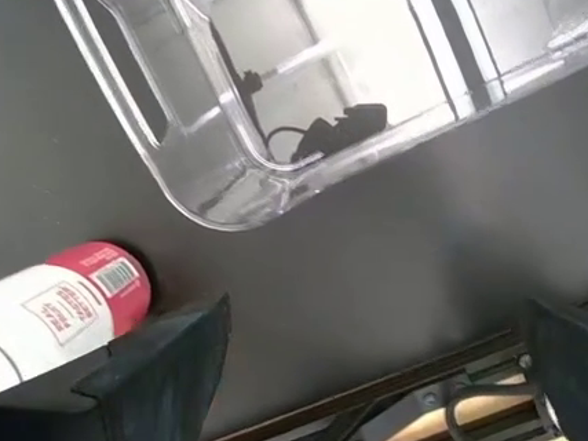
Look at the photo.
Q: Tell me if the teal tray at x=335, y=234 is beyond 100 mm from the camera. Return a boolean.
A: This image doesn't seem to have a teal tray in it.
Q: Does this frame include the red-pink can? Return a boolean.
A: true
